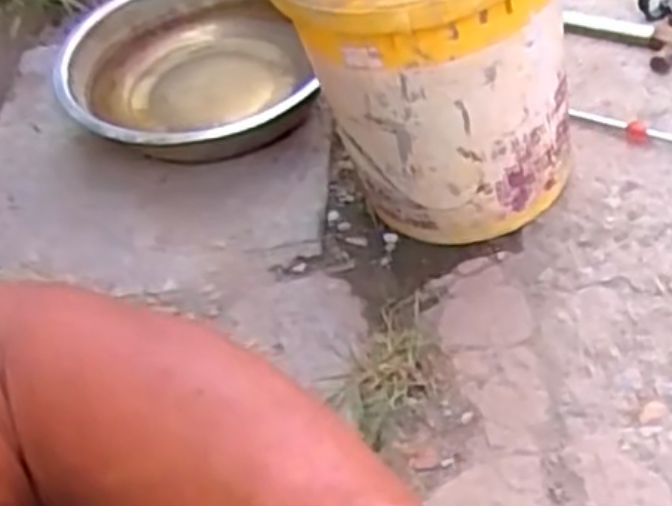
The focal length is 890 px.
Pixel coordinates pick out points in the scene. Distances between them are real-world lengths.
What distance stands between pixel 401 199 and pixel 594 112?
32.7 centimetres

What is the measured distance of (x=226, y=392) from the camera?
0.302 metres

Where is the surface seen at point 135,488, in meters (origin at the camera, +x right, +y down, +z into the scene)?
(-0.061, 0.074, 0.295)

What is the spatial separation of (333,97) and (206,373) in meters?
0.695

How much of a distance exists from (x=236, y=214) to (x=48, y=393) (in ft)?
2.922

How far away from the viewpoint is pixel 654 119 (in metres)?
1.150

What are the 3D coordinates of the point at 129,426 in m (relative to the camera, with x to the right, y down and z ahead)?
(-0.063, 0.055, 0.299)

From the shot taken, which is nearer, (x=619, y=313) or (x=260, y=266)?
(x=619, y=313)

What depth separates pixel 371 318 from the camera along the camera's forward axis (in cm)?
101.6

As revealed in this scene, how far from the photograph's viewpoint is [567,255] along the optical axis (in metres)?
1.024

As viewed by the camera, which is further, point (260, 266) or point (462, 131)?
point (260, 266)

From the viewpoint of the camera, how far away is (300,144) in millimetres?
1257

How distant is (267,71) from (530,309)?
565mm

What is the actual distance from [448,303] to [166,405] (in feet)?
2.352

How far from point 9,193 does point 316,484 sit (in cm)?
115.2

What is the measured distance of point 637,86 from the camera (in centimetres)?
120.5

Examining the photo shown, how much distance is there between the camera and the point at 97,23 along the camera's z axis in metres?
1.421

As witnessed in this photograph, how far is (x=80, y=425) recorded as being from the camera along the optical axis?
0.994ft

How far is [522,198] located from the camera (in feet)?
3.420

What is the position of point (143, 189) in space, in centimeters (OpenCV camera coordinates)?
(-25.1, -8.5, 128.2)
